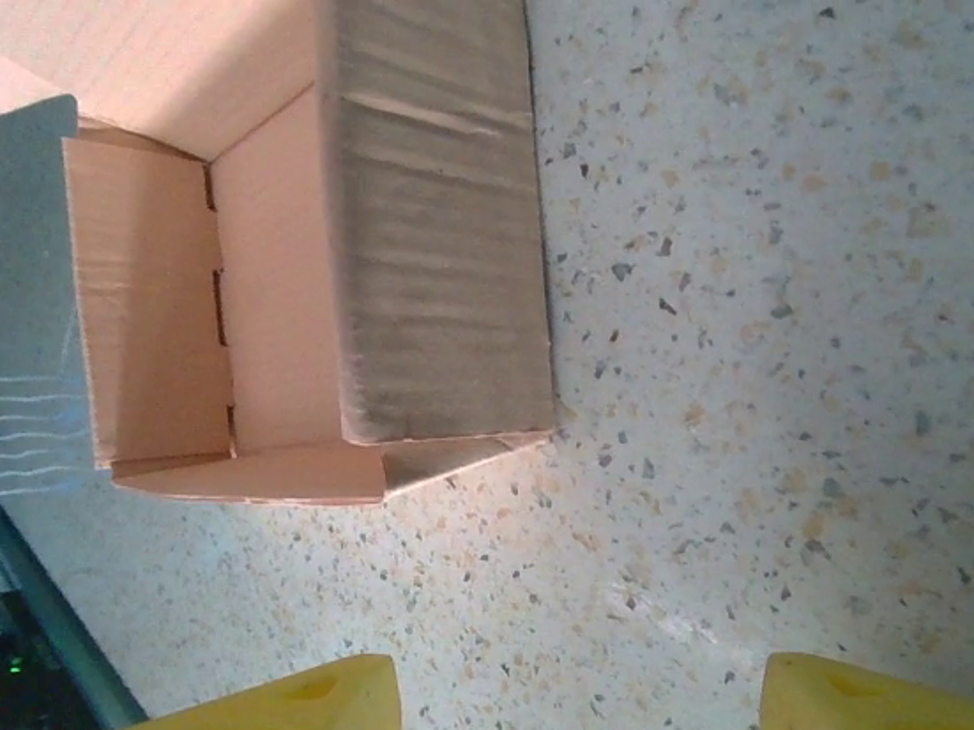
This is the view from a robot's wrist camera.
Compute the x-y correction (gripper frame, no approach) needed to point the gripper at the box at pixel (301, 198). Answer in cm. left by 7.5 centimetres, up by 4.6 centimetres
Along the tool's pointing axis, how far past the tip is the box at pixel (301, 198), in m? 0.127 metres
